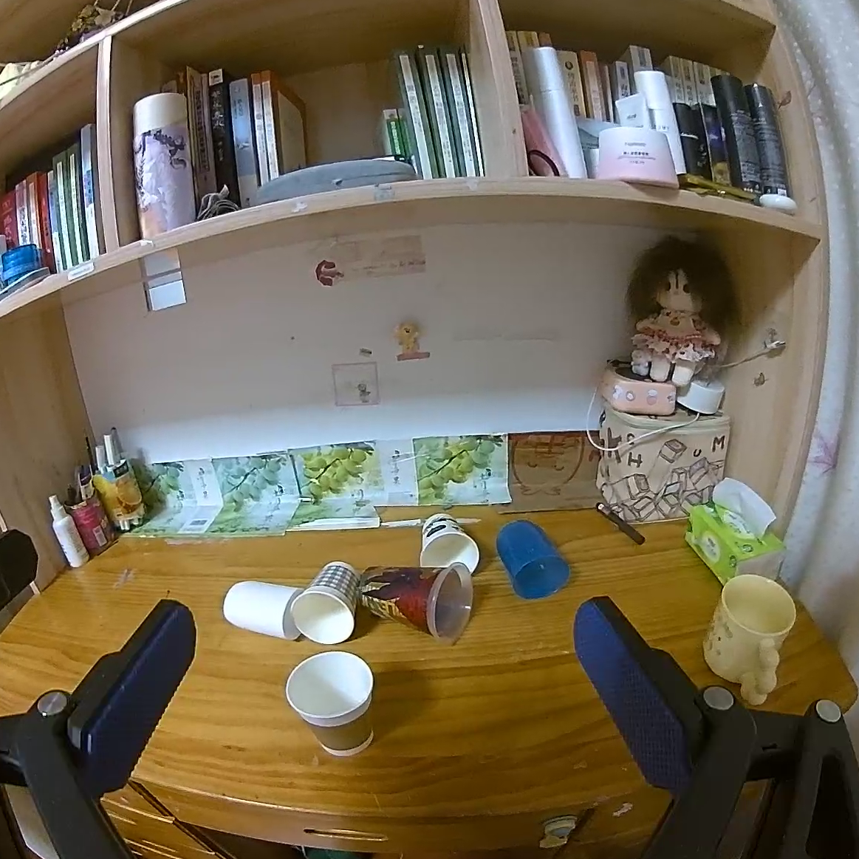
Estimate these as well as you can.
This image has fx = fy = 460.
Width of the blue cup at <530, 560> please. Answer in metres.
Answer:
0.069 metres
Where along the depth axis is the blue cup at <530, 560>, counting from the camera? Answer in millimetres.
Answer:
504 millimetres
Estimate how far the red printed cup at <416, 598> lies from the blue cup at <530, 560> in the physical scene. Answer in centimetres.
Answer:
14.5 centimetres
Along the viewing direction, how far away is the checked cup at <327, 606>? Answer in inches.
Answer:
19.1 inches
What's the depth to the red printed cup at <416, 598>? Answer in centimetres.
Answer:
45.9 centimetres
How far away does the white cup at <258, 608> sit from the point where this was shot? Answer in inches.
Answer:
19.4 inches
